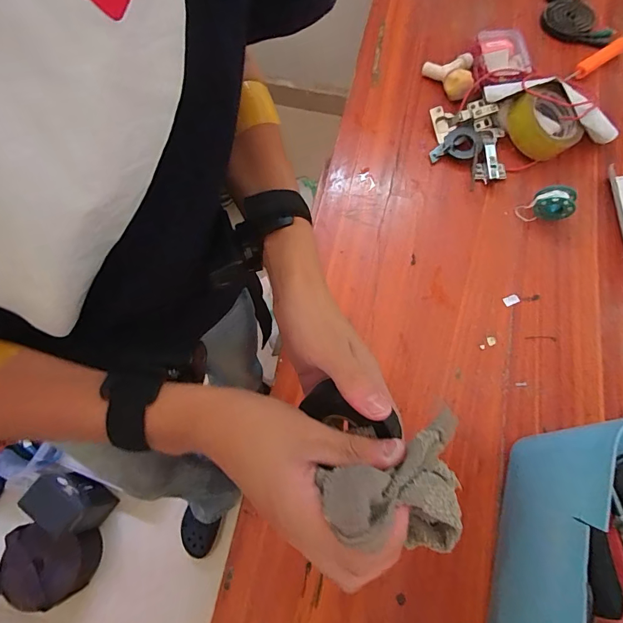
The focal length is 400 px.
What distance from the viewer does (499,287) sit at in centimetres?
59.1

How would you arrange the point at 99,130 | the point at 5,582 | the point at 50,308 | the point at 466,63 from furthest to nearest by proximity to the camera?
the point at 5,582
the point at 466,63
the point at 50,308
the point at 99,130

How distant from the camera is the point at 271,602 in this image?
1.509 ft

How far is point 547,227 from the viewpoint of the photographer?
2.023ft

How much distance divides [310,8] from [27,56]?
0.689 feet

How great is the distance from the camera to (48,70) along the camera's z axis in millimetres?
179

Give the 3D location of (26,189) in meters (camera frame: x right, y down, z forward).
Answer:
(-0.145, -0.062, 0.205)

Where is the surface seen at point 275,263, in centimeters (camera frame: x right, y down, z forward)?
(-2.9, -3.8, 32.5)

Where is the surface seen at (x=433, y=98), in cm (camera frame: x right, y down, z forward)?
(21.2, -37.1, 70.4)

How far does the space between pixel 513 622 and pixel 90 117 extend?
53.2 cm

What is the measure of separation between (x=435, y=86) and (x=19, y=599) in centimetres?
154.1

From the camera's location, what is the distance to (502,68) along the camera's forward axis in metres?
0.688

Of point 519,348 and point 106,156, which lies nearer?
point 106,156

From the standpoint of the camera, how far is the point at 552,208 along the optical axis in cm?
60.5

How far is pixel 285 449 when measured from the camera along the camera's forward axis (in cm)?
24.8

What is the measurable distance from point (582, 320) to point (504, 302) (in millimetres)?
111

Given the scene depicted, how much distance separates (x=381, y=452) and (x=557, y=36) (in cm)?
87.9

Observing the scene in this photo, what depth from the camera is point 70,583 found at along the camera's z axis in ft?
3.598

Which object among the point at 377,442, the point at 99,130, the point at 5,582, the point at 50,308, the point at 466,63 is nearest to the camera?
the point at 99,130

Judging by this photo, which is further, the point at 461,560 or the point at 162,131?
the point at 461,560

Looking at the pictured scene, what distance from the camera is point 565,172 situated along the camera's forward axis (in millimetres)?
656

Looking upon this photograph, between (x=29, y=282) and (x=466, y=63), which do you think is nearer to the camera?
(x=29, y=282)

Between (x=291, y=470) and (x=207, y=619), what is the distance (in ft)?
4.023
